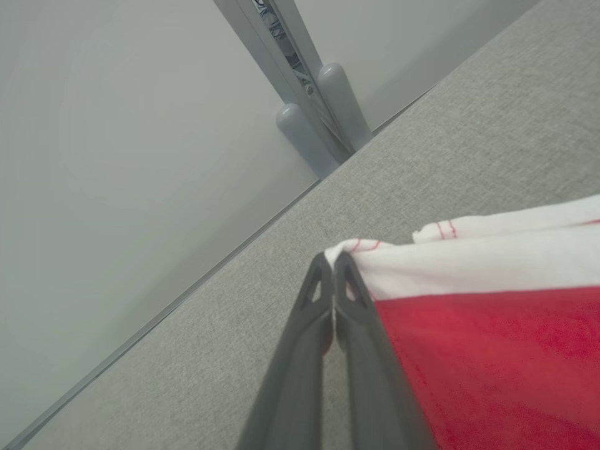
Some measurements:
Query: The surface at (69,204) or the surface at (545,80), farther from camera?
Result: the surface at (69,204)
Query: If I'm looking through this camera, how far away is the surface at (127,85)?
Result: 30.8 cm
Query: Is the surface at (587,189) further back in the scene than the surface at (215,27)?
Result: no
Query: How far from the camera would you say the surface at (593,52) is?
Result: 14.9 cm
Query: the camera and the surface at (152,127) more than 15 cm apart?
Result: yes
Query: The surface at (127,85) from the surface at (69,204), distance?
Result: 14.4 cm
